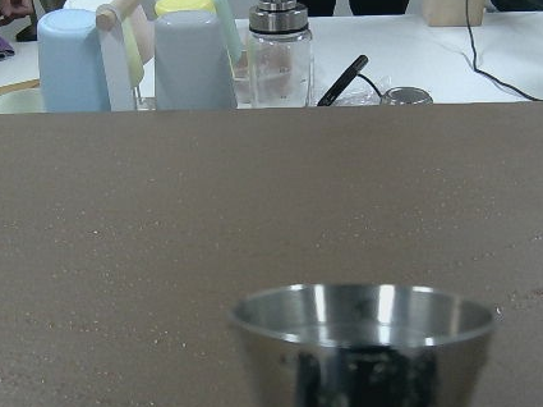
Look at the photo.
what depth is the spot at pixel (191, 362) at 25.2cm
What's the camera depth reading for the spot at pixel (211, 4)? 56.8cm
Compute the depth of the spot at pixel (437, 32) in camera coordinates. 99.7cm
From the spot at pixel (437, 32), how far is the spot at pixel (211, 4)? 55.7cm
